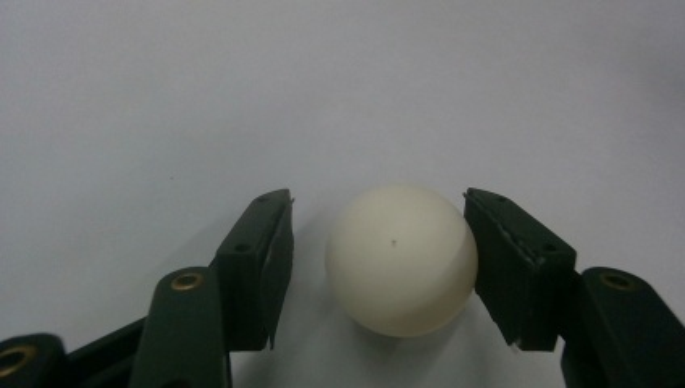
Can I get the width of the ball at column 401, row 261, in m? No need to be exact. ~0.03 m
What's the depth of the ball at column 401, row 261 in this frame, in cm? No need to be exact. ~8 cm
